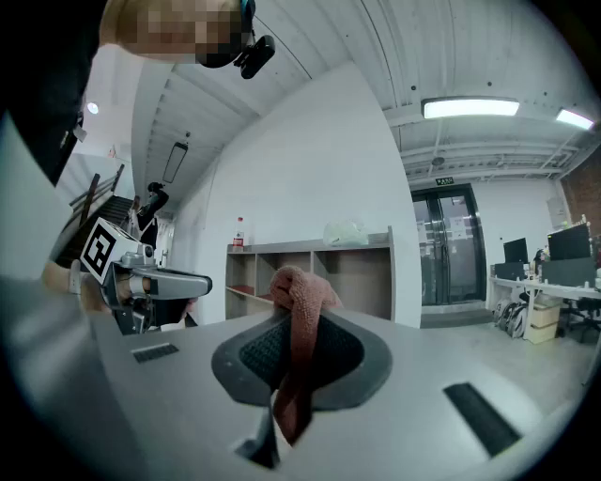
what is distance of pixel column 283, row 128 to the camera Looks like 975 mm.
How far is pixel column 286, row 190 away from pixel column 299, row 134? Roughly 432 mm.
Need to know the nearer one: pixel column 315, row 123 or pixel column 364, row 305. Pixel column 364, row 305 sits closer.
Any idea how far pixel column 315, row 123 is from pixel column 217, row 268? Just about 1416 mm.
